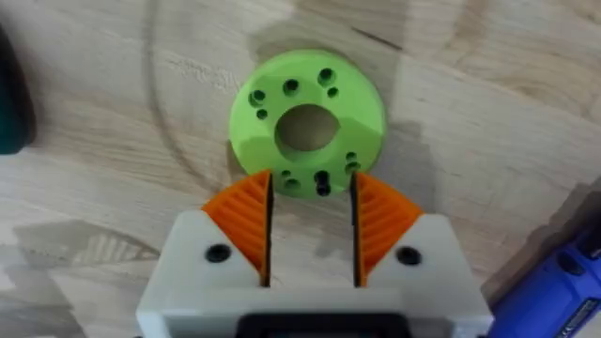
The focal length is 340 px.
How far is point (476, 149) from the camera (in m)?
0.22
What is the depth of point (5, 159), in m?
0.22
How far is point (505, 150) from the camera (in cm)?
22.2
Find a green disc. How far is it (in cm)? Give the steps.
Position in the image: (307, 76)
Opposite edges: (244, 84), (372, 164)
Size in pixels = sqrt((372 - 244)^2 + (164 - 84)^2) = 151 px
Actual size ≈ 8.6 cm
Distance = focal length * actual size / size in pixels = 340 * 8.6 / 151 = 19.4 cm
